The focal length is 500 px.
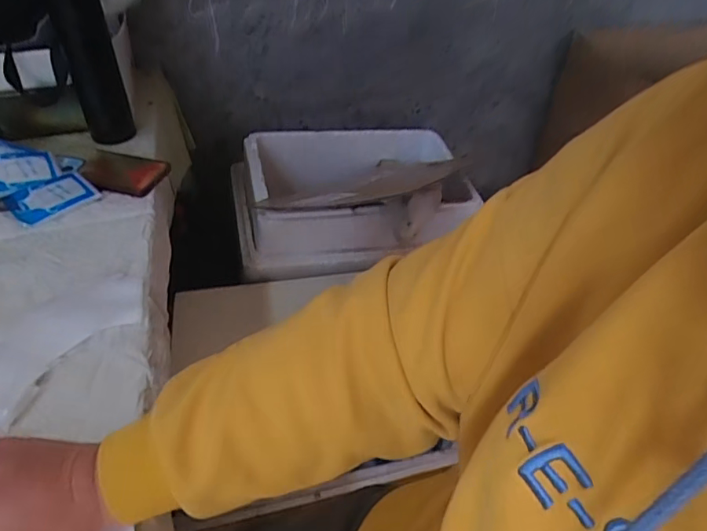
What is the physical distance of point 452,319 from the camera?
274mm

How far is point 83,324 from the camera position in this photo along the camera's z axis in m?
0.487

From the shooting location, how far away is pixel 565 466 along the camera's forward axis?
190mm

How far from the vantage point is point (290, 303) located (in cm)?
90.5

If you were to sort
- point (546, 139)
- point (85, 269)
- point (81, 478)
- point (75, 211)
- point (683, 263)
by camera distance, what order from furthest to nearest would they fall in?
point (546, 139) > point (75, 211) > point (85, 269) > point (81, 478) > point (683, 263)

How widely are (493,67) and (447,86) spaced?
10.4cm

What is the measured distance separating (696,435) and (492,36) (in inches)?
38.32

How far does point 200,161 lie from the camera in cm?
101.2

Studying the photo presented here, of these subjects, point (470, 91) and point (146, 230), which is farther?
point (470, 91)

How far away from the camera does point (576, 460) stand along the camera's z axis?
0.188m

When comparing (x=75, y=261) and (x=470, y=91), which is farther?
(x=470, y=91)

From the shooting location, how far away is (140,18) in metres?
0.778

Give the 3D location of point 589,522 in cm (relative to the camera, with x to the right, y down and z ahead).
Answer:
(8.7, 9.5, 18.5)

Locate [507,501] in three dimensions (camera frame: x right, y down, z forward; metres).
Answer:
(0.062, 0.096, 0.204)

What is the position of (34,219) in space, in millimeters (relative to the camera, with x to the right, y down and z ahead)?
(-370, -53, 584)

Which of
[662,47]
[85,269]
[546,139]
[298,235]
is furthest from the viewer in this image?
[546,139]

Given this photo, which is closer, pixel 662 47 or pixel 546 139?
pixel 662 47

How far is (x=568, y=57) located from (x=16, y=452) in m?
1.157

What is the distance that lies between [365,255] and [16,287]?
547mm

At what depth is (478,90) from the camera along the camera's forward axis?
42.92 inches

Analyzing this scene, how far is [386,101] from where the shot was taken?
1.006m

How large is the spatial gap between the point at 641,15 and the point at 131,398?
3.736ft

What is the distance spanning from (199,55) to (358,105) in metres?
0.332
